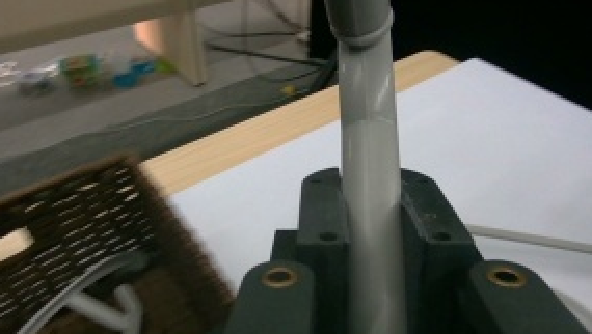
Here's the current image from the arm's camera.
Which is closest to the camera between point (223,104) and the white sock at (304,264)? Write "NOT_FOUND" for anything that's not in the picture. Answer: NOT_FOUND
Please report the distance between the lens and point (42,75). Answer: 194.0 centimeters
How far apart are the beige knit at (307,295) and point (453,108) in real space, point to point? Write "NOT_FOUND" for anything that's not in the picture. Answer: NOT_FOUND
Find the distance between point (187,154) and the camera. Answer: 57.5 centimeters
